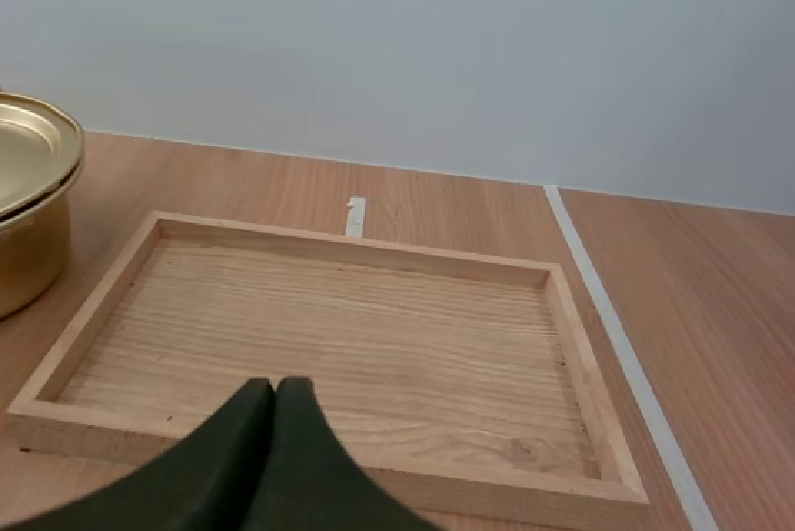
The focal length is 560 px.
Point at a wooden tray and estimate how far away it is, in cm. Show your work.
Location: (449, 362)
Edge pixels: (66, 329), (611, 403)
Span in the image = √((611 - 66)² + (403 - 329)²) = 550 px
Real span ≈ 25.9 cm
Depth = focal length × real span / span in the image = 560 × 25.9 / 550 = 26.4 cm
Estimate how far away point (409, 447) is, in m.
0.24
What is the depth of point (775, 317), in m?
0.36
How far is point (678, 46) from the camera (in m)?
0.41
